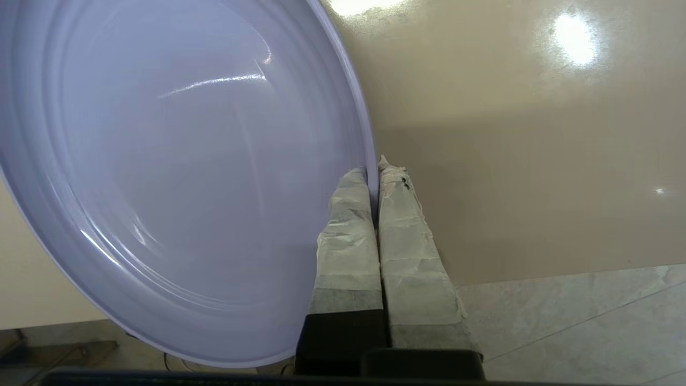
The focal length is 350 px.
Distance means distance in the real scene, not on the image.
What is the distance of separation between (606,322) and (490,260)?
136.4 centimetres

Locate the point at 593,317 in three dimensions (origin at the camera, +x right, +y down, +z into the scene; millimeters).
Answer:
(854, 422, 1174)

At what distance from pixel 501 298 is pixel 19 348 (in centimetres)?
223.9

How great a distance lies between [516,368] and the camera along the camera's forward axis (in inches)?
51.42

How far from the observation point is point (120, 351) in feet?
5.570

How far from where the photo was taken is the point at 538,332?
123.1 centimetres

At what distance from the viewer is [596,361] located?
1230 millimetres

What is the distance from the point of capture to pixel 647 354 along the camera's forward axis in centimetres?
119.2

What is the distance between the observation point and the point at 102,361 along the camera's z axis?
1.650 meters

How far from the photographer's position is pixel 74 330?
1.662 metres

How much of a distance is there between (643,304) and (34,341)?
2.647 metres

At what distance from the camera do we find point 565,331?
1210mm

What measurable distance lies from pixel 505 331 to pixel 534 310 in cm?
13.2

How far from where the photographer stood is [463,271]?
169 millimetres

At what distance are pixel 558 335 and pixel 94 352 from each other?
79.00 inches

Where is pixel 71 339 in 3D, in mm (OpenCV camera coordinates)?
(-1371, 729, 1721)

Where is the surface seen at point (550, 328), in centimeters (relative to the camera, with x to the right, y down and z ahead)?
(73.3, 47.9, 121.7)
